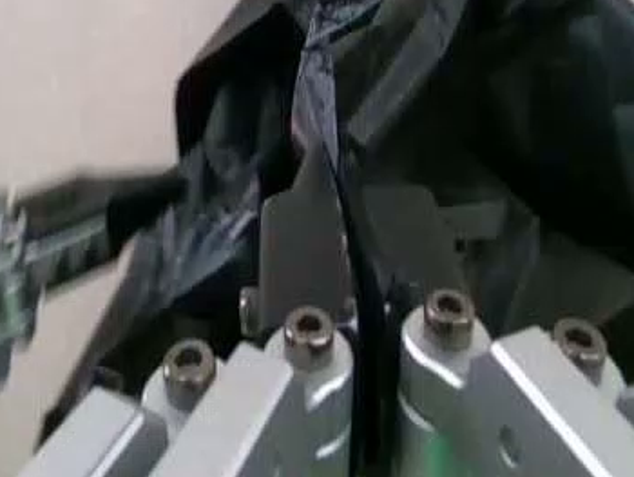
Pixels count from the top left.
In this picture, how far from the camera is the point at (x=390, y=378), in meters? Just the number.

0.094

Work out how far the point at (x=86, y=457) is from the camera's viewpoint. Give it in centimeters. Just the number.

6.9

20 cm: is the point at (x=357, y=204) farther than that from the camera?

no

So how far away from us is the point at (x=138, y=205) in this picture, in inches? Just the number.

8.7

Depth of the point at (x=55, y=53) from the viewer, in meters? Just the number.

0.446

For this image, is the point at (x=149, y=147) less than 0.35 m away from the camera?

no

